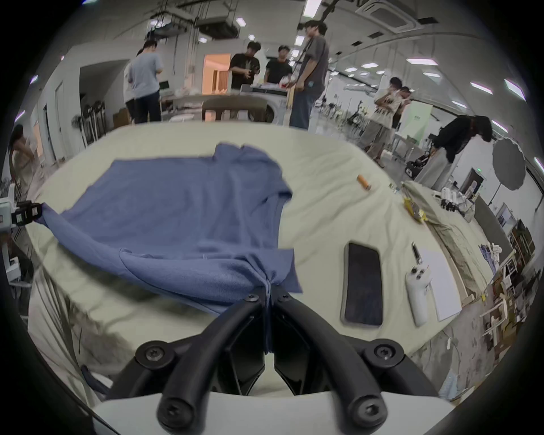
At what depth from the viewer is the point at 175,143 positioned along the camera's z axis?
0.565 meters

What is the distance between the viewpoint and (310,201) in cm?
38.8

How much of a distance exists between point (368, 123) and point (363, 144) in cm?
38.0

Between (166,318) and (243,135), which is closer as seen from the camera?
(166,318)

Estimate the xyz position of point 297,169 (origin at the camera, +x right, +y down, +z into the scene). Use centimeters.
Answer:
(8.0, -15.6, 50.0)

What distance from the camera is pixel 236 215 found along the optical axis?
32.0 cm

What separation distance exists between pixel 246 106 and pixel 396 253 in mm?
1299

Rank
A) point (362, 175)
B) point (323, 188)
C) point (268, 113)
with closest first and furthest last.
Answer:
point (323, 188) → point (362, 175) → point (268, 113)

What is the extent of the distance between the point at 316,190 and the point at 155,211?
1.329 feet

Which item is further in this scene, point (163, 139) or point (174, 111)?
point (174, 111)

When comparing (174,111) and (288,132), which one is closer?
(288,132)

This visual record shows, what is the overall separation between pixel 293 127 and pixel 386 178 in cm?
148.5

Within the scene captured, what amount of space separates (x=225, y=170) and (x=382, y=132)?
2711 millimetres

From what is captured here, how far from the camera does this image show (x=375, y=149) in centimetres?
216.9

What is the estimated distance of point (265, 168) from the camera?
0.460 meters

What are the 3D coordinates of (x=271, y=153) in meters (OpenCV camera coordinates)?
(-0.003, -0.241, 0.567)

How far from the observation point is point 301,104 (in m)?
1.555

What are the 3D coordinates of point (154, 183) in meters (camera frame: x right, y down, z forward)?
(-0.324, -0.094, 0.360)

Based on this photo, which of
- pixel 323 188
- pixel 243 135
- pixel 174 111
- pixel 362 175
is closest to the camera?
pixel 323 188

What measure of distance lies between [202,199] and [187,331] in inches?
10.55

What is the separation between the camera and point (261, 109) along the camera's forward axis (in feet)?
3.743

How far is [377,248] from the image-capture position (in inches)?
12.04

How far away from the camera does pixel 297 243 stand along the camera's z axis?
291 millimetres
